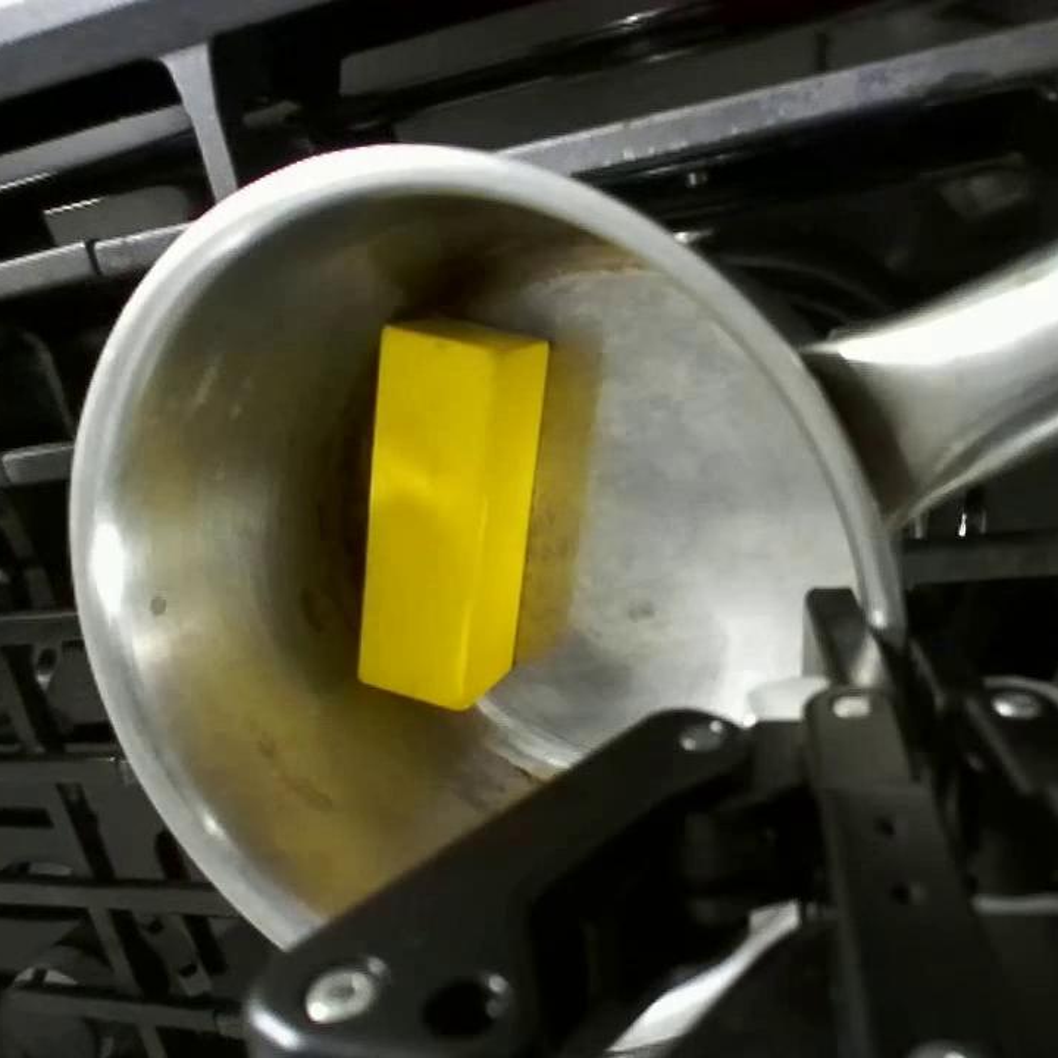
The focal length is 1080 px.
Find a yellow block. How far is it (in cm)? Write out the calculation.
Location: (453, 516)
Opposite edges: (426, 703), (467, 327)
Apparent size = sqrt((467 - 426)^2 + (703 - 327)^2) = 378 px
Real size ≈ 8.3 cm
Depth = focal length * real size / apparent size = 1080 * 8.3 / 378 = 23.7 cm
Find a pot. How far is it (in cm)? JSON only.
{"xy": [203, 559], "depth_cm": 22.2}
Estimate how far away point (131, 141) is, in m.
0.292
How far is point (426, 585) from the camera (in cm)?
22.8
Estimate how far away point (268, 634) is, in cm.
23.4
